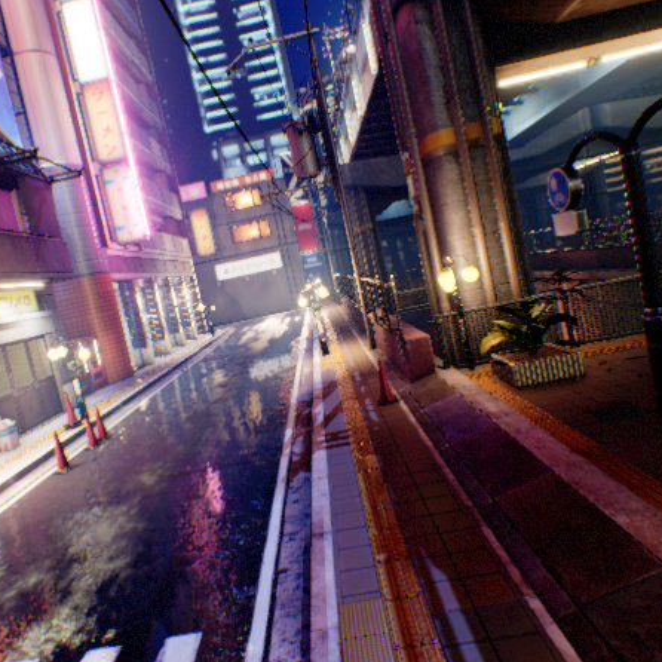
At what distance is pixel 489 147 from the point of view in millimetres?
9961

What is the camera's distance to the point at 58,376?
14500mm

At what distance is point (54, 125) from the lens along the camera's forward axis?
1754 cm

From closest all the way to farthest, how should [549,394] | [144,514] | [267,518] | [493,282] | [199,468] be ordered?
1. [267,518]
2. [144,514]
3. [549,394]
4. [199,468]
5. [493,282]

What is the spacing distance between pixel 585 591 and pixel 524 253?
29.3ft

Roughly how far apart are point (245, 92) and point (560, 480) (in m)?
74.2

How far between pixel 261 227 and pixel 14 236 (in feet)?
107

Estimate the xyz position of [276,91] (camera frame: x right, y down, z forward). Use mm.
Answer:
(-8210, -35402, 67781)

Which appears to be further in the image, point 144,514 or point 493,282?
point 493,282

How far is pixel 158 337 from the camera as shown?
82.4 feet

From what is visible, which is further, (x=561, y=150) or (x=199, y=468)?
(x=561, y=150)

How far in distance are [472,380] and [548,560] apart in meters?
5.06

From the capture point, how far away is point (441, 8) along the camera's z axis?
9.80 metres

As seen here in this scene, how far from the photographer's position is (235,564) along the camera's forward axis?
17.3 ft

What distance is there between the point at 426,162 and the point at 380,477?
7475 millimetres

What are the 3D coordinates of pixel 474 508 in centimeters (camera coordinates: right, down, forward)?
(145, 183, 520)

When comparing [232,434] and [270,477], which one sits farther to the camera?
[232,434]

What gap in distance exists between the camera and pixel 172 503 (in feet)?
23.2

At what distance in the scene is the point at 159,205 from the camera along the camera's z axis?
27559mm

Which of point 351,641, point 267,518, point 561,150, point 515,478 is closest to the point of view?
point 351,641

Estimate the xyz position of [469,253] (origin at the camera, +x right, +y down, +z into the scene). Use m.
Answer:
(2.95, -1.72, 10.59)

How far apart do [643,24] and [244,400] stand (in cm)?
1276

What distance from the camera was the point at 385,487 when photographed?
19.5 feet
